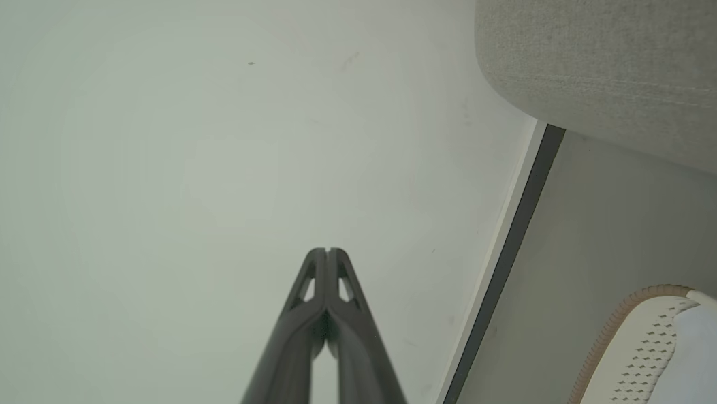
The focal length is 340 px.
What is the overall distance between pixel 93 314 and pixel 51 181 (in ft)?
1.051

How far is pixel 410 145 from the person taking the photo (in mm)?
656

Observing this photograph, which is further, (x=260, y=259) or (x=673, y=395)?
(x=260, y=259)

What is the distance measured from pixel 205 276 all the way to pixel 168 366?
305 mm

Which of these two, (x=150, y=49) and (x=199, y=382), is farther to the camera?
(x=199, y=382)

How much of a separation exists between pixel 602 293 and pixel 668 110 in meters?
0.493

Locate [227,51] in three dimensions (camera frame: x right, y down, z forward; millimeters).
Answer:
(-221, -250, 560)

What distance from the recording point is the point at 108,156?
1.924ft

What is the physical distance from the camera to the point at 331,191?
2.188ft

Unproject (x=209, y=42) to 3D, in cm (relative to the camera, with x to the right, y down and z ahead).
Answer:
(-24.7, -26.3, 55.2)

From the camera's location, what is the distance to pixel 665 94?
0.607 feet

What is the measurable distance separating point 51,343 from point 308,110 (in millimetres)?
834

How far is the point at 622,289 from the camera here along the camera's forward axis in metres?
0.534

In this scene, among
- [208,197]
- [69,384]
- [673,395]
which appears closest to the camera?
[673,395]

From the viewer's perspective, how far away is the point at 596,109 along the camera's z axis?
0.246m

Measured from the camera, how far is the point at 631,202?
0.543 metres

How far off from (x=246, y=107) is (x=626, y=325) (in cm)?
62.5

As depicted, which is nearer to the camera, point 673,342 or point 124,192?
point 673,342

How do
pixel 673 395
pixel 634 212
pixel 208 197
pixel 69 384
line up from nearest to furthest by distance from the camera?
pixel 673 395, pixel 634 212, pixel 208 197, pixel 69 384

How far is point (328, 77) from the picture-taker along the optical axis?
596 mm

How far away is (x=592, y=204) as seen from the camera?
2.024 ft

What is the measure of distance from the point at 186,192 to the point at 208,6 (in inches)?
12.67

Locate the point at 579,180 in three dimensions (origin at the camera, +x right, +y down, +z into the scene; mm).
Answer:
(409, -39, 650)
